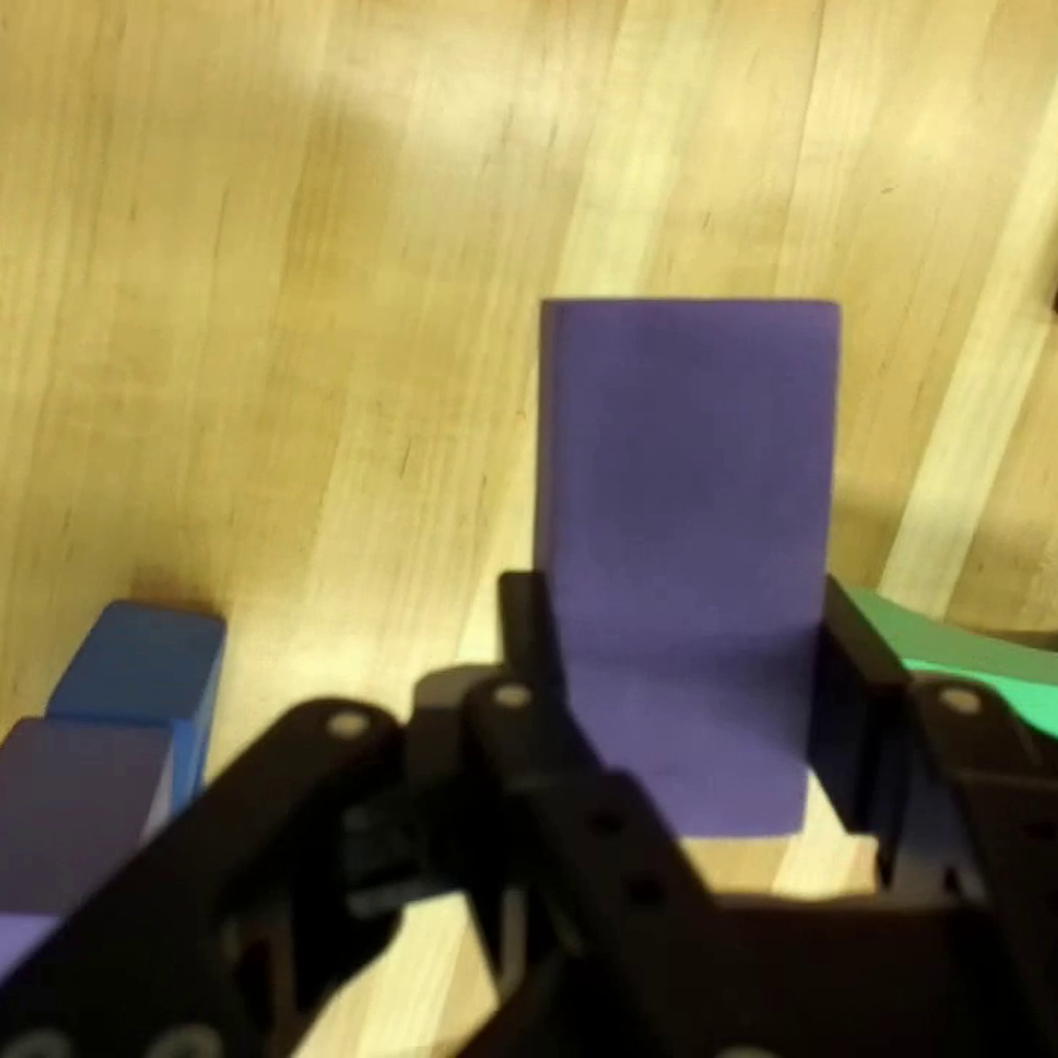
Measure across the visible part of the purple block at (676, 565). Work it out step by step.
Actual size ≈ 4.0 cm
Edges: (537, 561), (823, 571)
Apparent size = sqrt((823 - 537)^2 + (571 - 561)^2) = 286 px
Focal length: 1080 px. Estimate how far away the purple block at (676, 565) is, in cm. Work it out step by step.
Distance = focal length * actual size / apparent size = 1080 * 4.0 / 286 = 15.1 cm
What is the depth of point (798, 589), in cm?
15.1
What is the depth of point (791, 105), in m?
0.32
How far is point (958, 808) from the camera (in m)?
0.10
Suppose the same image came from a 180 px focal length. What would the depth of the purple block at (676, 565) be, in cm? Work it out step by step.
Distance = focal length * actual size / apparent size = 180 * 4.0 / 286 = 2.5 cm
